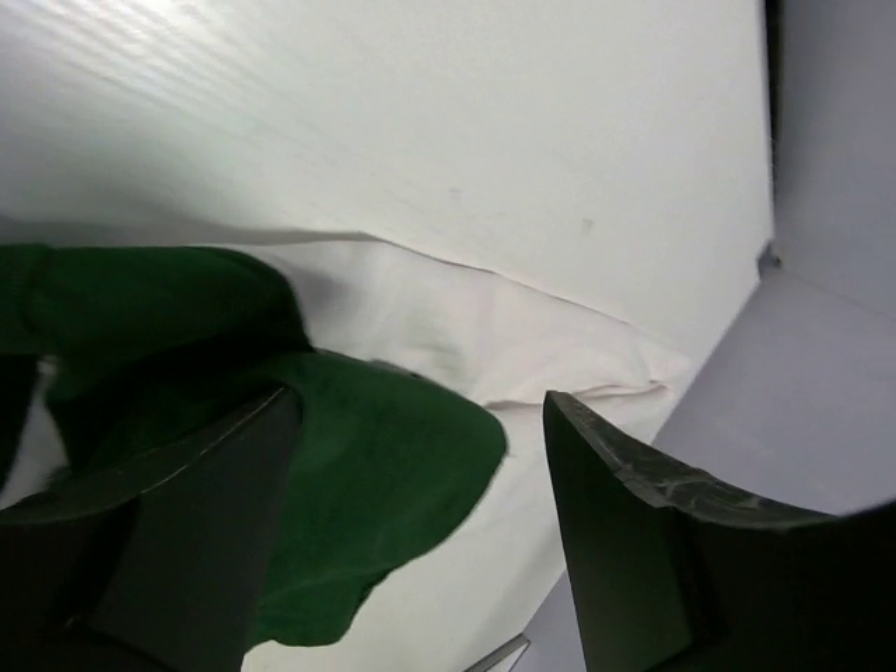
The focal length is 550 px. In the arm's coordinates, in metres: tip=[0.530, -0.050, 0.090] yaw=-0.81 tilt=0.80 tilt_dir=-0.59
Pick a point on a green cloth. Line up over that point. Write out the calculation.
Green cloth: pixel (163, 336)
Spot straight below the gripper: (310, 320)
Error right in the picture ≈ -0.043 m
Error up in the picture ≈ 0.022 m (measured parallel to the ground, though from here the point appears below the landing spot)
Picture right, in the arm's axes = (cos(yaw), sin(yaw)) = (cos(-0.81), sin(-0.81)) = (0.689, -0.724)
Picture up, in the arm's axes = (-sin(yaw), cos(yaw)) = (0.724, 0.689)
Move = error right × picture right + error up × picture up = -0.043 × (0.689, -0.724) + 0.022 × (0.724, 0.689) = (-0.014, 0.046) m
Target = tip + move = (0.530, -0.050) + (-0.014, 0.046) = (0.516, -0.004) m
Distance to move = √((-0.014)² + 0.046²) = 0.048 m
Lined up to begin with (within 0.02 m)? 0.048 ≥ 0.02, so no
